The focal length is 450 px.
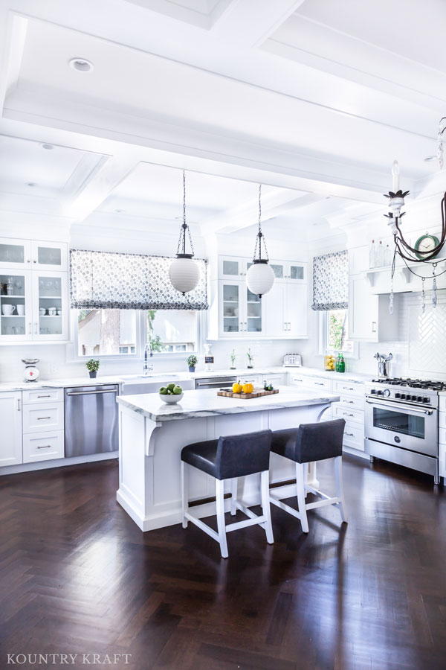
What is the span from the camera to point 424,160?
12.9 feet

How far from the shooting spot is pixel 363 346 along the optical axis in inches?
240

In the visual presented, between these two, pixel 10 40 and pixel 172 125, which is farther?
pixel 172 125

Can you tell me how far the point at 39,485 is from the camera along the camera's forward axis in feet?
14.7

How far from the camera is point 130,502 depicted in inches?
148

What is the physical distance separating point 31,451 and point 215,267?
337 cm

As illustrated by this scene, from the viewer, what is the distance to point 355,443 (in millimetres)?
5480

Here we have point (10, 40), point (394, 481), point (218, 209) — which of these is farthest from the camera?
point (218, 209)

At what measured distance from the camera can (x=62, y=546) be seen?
126 inches

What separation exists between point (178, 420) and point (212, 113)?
2.31 m

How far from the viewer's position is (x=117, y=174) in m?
3.78

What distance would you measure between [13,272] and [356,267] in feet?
13.7

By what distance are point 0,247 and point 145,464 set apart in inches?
125

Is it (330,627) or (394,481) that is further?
(394,481)

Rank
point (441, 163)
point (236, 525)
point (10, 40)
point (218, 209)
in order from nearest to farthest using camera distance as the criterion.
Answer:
point (441, 163), point (10, 40), point (236, 525), point (218, 209)

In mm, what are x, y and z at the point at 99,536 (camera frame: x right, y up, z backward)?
(-930, -1510, -3352)

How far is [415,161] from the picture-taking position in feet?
13.0

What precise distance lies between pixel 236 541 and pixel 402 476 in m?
2.29

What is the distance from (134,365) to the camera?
20.1ft

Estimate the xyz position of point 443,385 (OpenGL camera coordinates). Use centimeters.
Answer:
(235, -54, -477)

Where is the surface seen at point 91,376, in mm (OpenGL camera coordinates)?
(-1660, -522, -5645)

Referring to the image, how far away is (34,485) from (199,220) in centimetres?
398

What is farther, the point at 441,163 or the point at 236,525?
the point at 236,525
